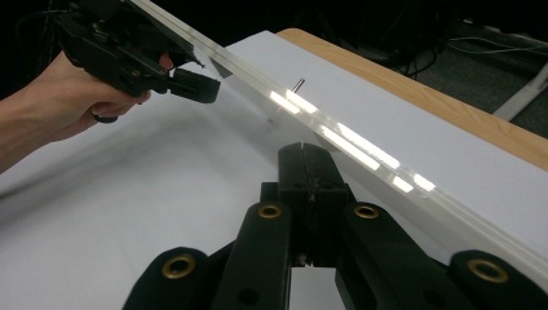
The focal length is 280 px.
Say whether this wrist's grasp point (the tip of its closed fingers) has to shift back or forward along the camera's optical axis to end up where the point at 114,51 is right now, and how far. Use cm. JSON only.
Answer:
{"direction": "forward", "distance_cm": 11.1}

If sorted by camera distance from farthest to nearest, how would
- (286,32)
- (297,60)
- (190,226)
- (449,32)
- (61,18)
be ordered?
(449,32) > (286,32) > (297,60) > (190,226) > (61,18)

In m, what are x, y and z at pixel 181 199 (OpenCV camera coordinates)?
(-0.100, 0.049, 0.304)

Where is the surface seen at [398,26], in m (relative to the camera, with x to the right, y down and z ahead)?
(0.638, -0.654, 1.422)

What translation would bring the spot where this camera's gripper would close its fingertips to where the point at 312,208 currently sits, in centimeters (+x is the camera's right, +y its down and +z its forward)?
(0.2, 0.9, -3.2)

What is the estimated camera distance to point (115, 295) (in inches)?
9.51

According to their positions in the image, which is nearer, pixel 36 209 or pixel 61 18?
pixel 61 18

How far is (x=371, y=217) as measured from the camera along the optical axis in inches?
2.77

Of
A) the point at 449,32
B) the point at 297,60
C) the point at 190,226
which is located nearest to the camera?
the point at 190,226

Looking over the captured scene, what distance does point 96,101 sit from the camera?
0.814 ft

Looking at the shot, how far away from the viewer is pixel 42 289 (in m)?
0.248

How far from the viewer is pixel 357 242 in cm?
6.4

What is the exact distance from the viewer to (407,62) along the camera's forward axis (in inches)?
62.02

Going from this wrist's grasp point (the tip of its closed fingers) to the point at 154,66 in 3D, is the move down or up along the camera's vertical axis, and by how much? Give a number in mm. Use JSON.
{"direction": "up", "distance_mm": 80}

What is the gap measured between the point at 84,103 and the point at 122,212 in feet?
0.386

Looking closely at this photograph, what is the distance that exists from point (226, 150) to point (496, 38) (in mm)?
2125

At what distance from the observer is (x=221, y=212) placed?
291 millimetres

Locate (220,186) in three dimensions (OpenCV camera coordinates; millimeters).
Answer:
(-59, 36, 313)

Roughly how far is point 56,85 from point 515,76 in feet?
6.387

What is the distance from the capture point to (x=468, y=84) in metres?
1.455

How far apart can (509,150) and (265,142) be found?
12.16 inches

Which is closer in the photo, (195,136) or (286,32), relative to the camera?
(195,136)

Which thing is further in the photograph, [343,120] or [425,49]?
[425,49]

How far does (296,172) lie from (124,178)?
299mm

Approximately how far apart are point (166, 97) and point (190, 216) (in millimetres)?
221

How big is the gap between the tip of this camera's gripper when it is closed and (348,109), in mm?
304

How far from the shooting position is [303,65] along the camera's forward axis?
0.474 meters
